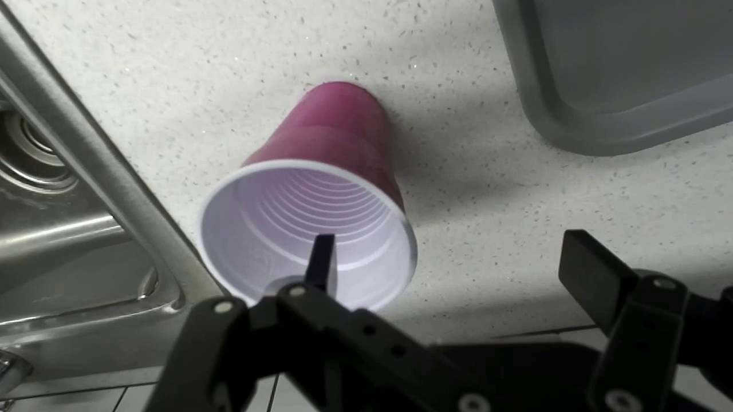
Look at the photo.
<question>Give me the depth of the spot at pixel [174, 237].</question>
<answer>34.3 centimeters.</answer>
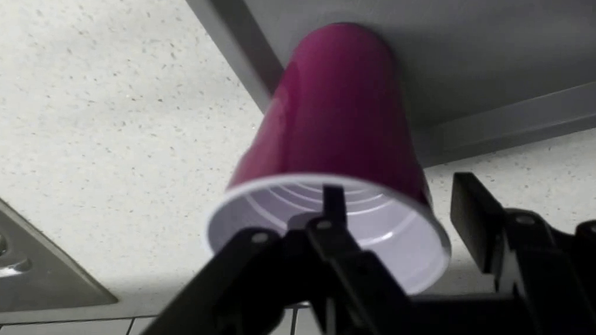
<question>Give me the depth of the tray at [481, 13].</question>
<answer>21.0 centimeters.</answer>
